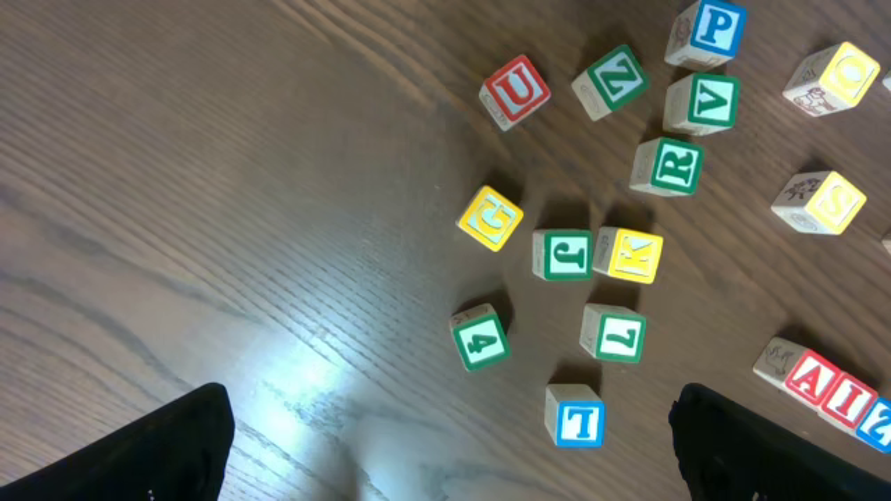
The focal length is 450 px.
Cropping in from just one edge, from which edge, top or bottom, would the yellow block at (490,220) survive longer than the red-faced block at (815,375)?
bottom

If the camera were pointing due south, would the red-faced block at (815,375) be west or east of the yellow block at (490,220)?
west

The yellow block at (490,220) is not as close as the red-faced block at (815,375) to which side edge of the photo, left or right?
right

